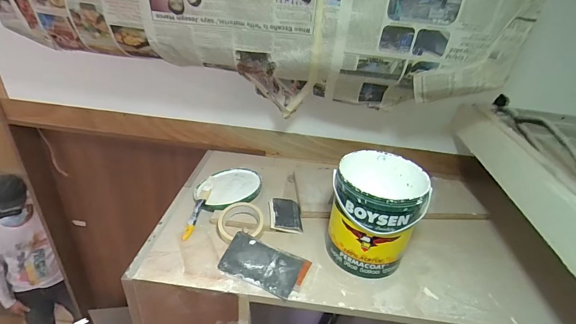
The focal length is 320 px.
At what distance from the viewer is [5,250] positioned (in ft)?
5.41

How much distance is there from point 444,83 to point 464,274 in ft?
1.31

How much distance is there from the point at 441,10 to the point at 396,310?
0.51 metres

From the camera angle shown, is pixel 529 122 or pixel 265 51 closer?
pixel 265 51

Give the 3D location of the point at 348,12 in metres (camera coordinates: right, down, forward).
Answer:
(0.100, -0.246, 0.523)

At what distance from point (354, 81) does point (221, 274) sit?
0.46m

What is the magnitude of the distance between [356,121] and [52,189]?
3.891 feet

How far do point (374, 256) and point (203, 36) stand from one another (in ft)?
1.69

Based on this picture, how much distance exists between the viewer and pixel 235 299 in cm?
59.3

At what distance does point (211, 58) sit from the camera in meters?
0.61

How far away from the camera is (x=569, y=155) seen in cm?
60.6

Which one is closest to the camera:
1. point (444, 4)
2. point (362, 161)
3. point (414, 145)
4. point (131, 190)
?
point (444, 4)

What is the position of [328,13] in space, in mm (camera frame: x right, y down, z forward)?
(68, -248, 530)

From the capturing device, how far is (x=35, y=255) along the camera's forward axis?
169.9 centimetres

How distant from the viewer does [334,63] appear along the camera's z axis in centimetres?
58.9

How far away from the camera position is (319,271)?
633mm

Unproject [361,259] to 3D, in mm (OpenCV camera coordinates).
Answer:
(140, 186, 612)

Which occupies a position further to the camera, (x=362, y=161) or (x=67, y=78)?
(x=67, y=78)

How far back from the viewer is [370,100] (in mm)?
718

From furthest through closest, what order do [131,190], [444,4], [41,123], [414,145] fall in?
[131,190], [41,123], [414,145], [444,4]

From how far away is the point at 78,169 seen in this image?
47.92 inches

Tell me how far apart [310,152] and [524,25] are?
23.65 inches

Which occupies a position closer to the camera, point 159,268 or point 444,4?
point 444,4
